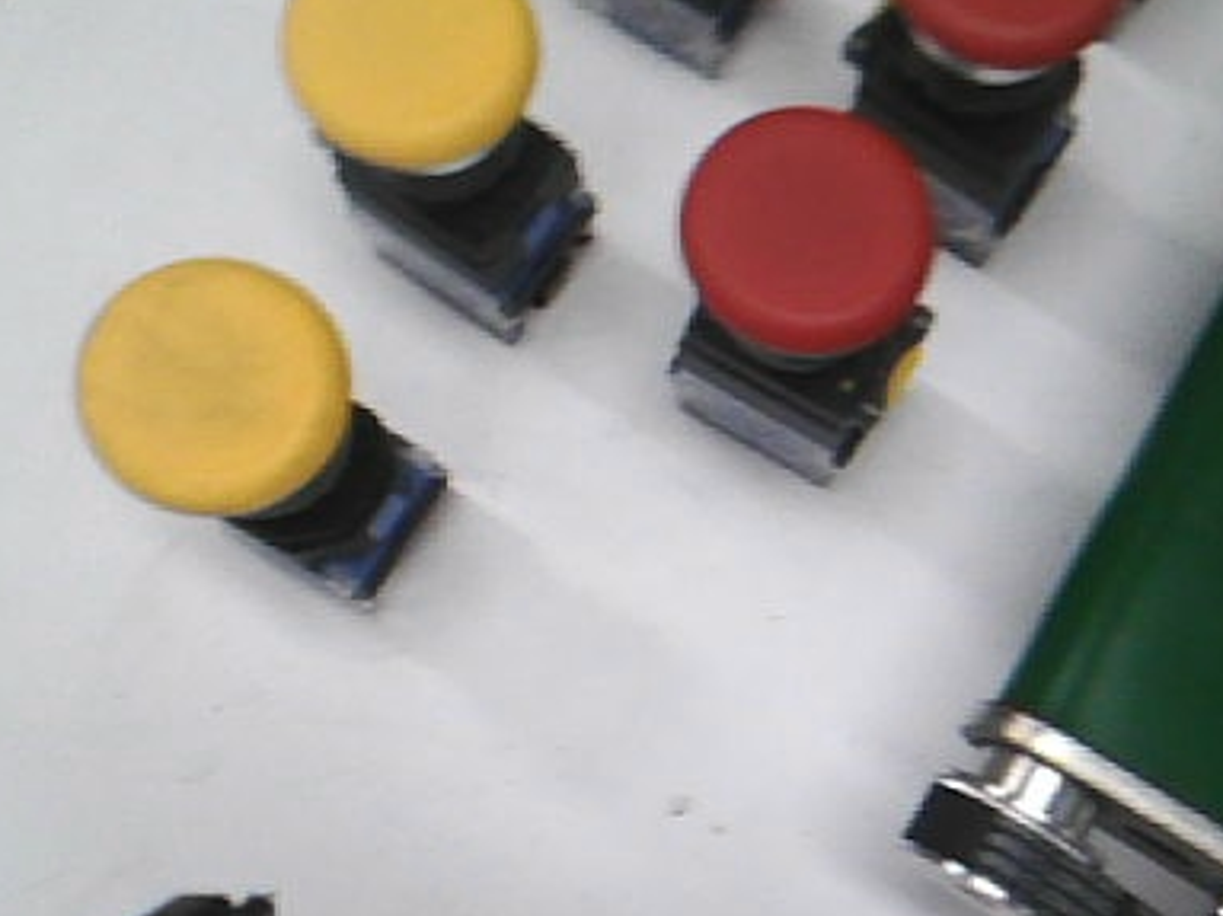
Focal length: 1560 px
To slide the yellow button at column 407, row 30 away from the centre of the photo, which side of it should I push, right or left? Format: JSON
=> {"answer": "right"}
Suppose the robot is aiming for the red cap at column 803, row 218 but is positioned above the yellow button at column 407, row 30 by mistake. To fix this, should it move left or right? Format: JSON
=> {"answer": "right"}
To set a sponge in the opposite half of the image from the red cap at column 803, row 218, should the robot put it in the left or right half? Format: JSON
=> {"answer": "left"}
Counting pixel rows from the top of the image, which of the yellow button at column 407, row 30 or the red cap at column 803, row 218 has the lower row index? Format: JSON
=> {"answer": "the yellow button"}
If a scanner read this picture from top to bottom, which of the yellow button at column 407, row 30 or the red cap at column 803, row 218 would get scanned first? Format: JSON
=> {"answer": "the yellow button"}
